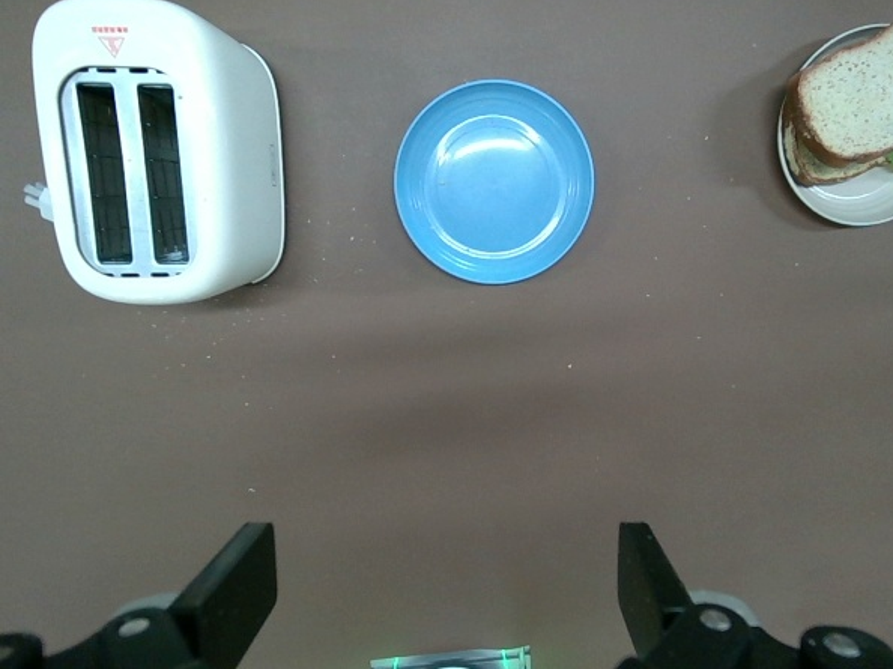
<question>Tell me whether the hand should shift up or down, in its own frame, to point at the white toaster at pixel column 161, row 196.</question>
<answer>It's up in the gripper's frame.</answer>
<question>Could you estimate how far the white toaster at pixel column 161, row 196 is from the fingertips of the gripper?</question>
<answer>About 40.5 cm straight-line.</answer>
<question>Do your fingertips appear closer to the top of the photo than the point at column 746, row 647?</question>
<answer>Yes.</answer>
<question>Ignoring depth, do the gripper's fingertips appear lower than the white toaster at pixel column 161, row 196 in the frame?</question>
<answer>Yes.</answer>
